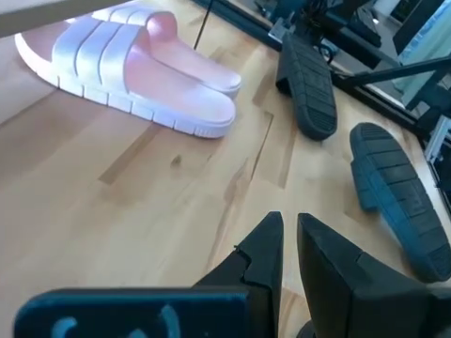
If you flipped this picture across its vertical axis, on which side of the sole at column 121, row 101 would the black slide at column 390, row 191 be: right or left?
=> left
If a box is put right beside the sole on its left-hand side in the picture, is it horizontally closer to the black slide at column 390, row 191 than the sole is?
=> no
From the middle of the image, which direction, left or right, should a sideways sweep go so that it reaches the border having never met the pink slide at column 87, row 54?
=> right
